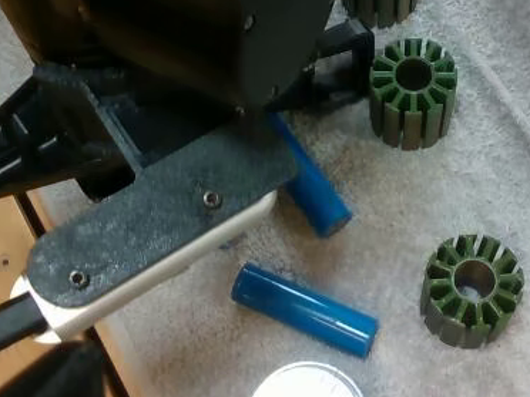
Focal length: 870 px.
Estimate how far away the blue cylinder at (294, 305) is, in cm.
37.1
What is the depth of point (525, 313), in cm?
37.8
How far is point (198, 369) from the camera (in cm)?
37.2
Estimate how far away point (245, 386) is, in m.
0.368
